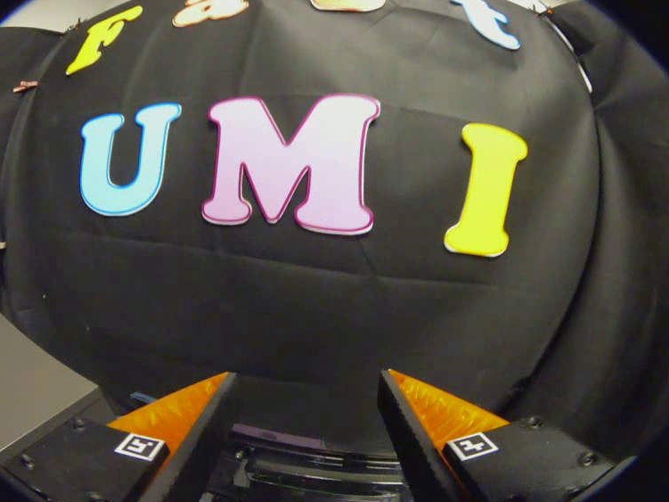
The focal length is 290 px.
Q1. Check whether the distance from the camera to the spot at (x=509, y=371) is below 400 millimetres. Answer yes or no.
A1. No.

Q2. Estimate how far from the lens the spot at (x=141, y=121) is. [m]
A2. About 0.542 metres.

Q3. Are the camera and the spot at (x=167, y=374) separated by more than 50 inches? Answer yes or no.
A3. No.

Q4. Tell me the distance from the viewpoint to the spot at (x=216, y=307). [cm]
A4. About 62.2 centimetres.

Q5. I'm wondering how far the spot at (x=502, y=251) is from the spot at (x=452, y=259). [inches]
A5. About 5.2 inches.

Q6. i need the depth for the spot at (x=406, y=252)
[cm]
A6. About 58.7 centimetres.

